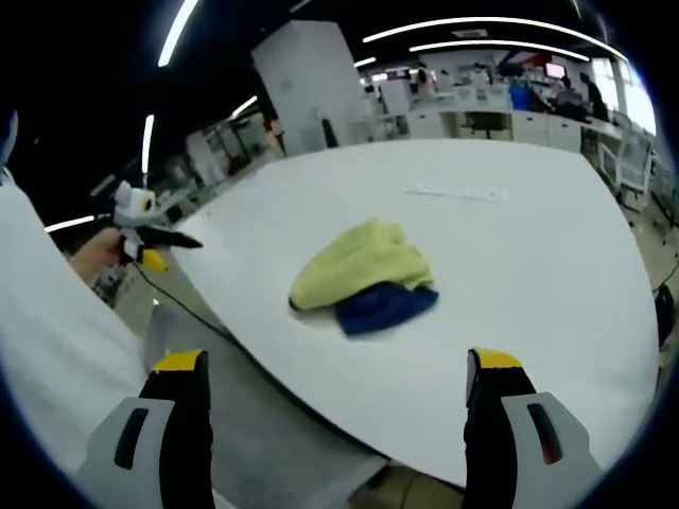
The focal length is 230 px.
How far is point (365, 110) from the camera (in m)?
2.359
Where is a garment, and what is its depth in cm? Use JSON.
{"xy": [373, 253], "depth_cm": 34.5}
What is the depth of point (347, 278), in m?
0.347
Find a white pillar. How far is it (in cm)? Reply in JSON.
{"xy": [302, 63], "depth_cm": 221.1}
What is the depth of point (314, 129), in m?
2.825
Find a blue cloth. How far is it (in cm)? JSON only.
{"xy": [385, 304], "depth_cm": 31.5}
